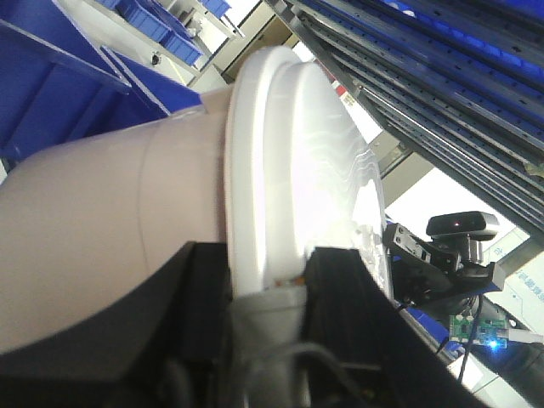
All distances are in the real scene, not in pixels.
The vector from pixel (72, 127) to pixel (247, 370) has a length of 23 in.
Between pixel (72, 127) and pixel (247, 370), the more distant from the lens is pixel (72, 127).
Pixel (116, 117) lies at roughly 25 in from the camera.
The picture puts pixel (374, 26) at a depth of 29 in.
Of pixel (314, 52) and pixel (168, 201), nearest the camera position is pixel (168, 201).
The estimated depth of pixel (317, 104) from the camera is 6 in.
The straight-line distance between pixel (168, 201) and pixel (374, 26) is 28 in.
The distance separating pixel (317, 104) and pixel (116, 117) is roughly 22 in.
